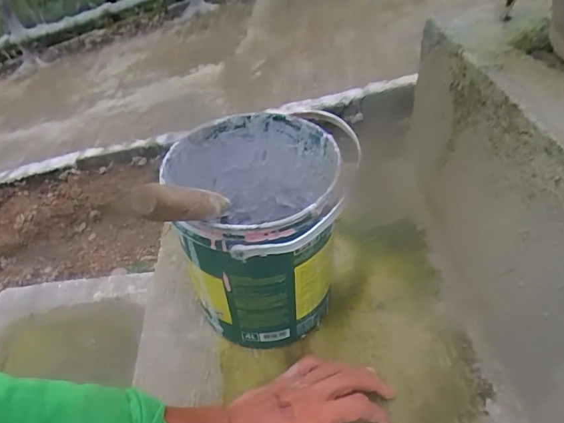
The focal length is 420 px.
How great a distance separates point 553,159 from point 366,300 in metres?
0.254

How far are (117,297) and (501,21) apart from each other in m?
0.748

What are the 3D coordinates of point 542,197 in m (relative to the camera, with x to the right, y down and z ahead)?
(0.211, -0.012, 0.354)

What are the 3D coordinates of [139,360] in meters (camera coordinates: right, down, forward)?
(-0.159, 0.167, 0.459)

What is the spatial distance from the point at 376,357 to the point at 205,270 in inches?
8.52

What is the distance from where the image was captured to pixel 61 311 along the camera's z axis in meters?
0.749

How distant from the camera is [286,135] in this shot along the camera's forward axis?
0.457 meters

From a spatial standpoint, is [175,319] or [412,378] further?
[175,319]

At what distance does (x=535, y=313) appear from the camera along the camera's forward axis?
0.378 metres

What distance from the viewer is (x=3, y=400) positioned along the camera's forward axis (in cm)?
24.8

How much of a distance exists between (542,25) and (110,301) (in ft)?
2.557

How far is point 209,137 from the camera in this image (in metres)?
0.442

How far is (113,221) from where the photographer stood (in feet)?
4.839

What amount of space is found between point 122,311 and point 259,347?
40.6cm

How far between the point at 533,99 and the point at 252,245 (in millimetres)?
267

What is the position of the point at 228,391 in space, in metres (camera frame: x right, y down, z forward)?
(-0.057, 0.190, 0.440)

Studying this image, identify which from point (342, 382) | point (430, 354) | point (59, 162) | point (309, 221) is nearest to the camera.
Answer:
point (309, 221)

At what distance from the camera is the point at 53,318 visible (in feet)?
2.445

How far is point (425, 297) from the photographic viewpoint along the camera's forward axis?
20.08 inches

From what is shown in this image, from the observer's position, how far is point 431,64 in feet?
1.767

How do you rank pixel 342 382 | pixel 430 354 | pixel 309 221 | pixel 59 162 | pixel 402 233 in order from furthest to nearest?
pixel 59 162, pixel 402 233, pixel 430 354, pixel 342 382, pixel 309 221

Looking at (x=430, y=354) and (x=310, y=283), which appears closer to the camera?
(x=310, y=283)

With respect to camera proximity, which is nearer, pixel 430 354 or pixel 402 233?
pixel 430 354
